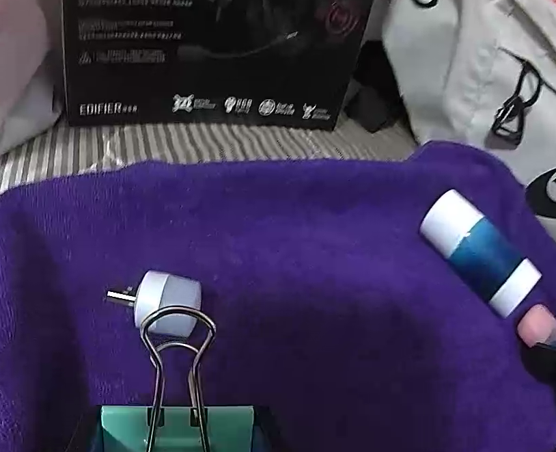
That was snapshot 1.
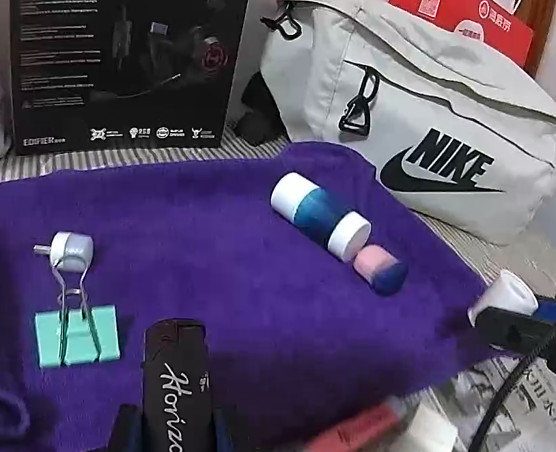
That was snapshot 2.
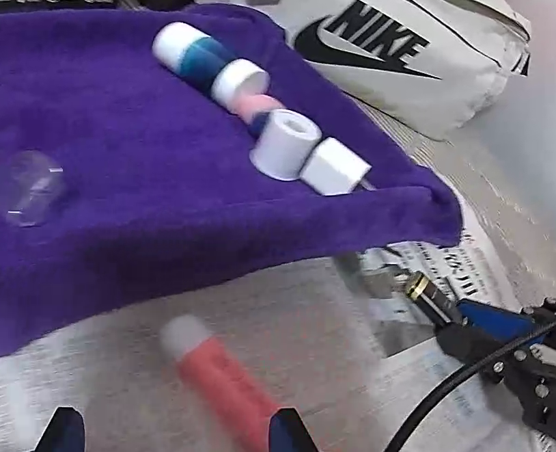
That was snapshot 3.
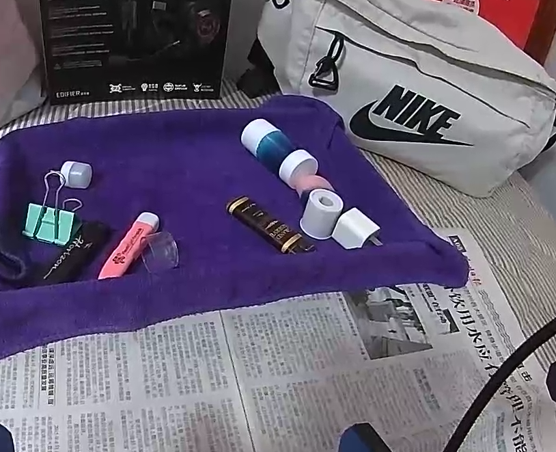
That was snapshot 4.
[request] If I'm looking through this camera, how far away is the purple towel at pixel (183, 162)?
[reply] 39.1 cm or so.
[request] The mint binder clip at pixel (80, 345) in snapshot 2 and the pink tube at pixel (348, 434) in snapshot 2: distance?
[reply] Roughly 13.8 cm.
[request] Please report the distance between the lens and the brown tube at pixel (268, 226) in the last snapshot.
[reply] About 33.4 cm.
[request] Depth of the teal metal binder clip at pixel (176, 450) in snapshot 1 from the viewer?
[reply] The camera is 9.6 cm from the teal metal binder clip at pixel (176, 450) in snapshot 1.
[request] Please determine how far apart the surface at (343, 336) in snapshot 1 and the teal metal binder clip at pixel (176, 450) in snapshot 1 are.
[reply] That's roughly 10.2 cm.
